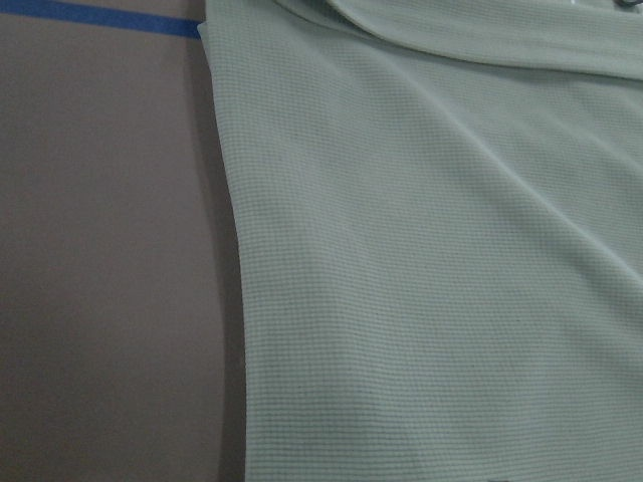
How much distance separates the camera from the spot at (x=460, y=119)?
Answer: Approx. 241 millimetres.
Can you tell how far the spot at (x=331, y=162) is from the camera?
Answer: Approx. 216 millimetres.
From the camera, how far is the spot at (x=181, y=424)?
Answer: Approx. 175 millimetres.
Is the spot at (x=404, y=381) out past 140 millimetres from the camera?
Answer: Yes.
